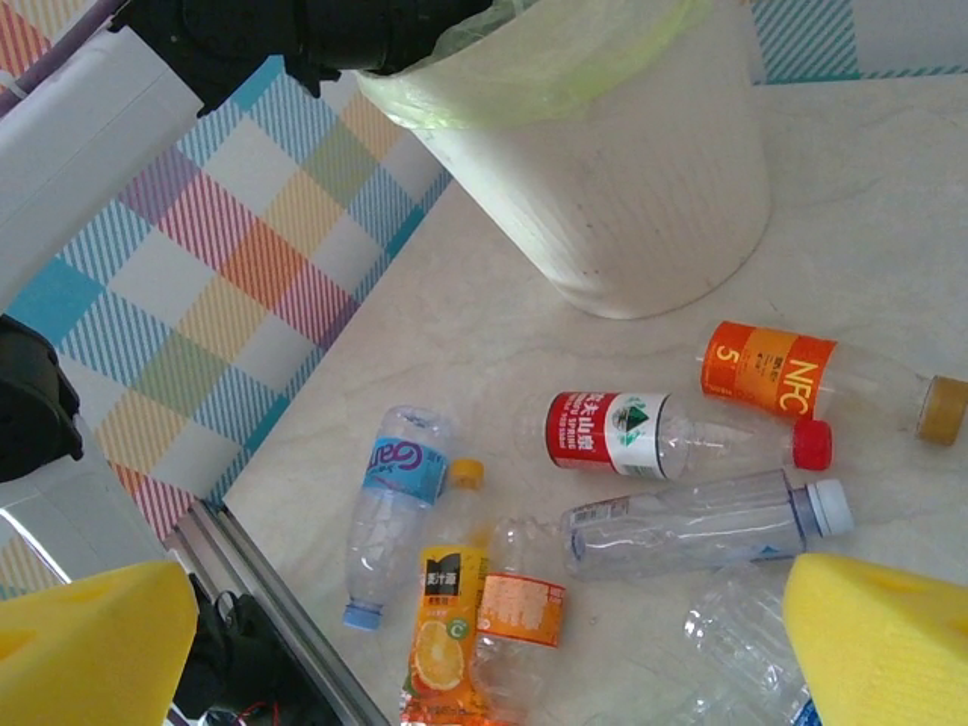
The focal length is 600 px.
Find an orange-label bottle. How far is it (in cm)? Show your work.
Pixel: (772, 369)
Edge pixels: (759, 406), (774, 331)
Span in pixels = sqrt((774 - 759)^2 + (406 - 331)^2) = 76 px
Physical span ≈ 5.2 cm
Depth = focal length * physical span / span in pixels = 600 * 5.2 / 76 = 41.1 cm
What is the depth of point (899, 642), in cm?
7.0
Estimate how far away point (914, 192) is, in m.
0.462
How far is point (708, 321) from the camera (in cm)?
50.5
